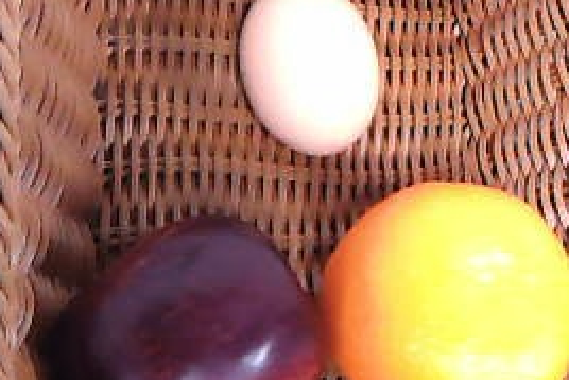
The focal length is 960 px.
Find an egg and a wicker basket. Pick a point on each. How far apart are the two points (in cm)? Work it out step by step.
Egg: at (306, 49), depth ≈ 29.6 cm
Wicker basket: at (109, 122), depth ≈ 30.5 cm
Gap across the image ≈ 6.7 cm
Depth gap = 30.5 - 29.6 = 0.9 cm
Straight-line distance = √(gap across the image² + depth gap²) = √(6.7² + 0.9²) = 6.8 cm
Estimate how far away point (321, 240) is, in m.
0.320
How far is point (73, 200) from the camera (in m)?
0.276
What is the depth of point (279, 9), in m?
0.301
